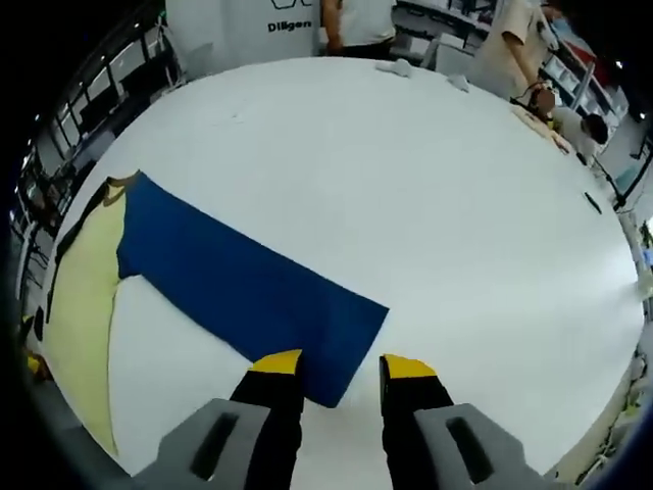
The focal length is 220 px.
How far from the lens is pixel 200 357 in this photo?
0.14 meters

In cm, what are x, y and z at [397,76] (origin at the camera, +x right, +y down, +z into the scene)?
(17.5, -53.5, 45.7)

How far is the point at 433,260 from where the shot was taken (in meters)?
0.18

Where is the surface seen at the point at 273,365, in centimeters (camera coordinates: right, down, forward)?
(-3.0, 5.1, 8.8)

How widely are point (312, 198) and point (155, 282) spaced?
0.18 m

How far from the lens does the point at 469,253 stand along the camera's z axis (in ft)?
0.61

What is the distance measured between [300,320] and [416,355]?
91 mm

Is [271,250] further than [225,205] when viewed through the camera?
No

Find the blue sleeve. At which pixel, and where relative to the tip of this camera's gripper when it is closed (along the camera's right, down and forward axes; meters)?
[240, 281], offset (-0.088, -0.035, 0.029)

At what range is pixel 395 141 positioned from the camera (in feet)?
0.87

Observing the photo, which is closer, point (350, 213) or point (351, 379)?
point (351, 379)

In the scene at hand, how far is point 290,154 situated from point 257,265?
15.5 cm

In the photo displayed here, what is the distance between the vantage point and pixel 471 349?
0.469 feet

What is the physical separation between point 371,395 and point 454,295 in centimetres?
10.7

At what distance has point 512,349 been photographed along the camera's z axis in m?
0.14

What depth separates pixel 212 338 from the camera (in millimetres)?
143

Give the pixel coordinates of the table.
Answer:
[429, 204]

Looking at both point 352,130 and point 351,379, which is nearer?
point 351,379

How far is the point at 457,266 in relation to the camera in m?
0.18
